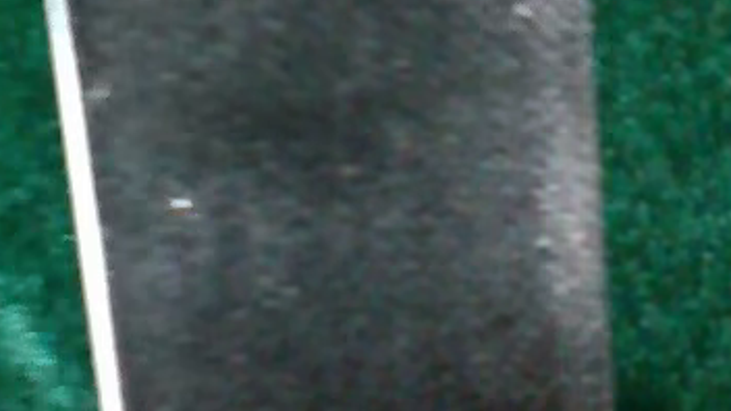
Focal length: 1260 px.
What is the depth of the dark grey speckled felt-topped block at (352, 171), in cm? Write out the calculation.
Real size ≈ 5.4 cm
Edge pixels: (71, 187), (596, 158)
Apparent size = sqrt((596 - 71)^2 + (187 - 158)^2) = 526 px
Distance from the camera = focal length * real size / apparent size = 1260 * 5.4 / 526 = 12.9 cm
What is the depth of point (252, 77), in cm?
12.9
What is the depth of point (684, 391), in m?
0.17
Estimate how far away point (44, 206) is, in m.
0.16
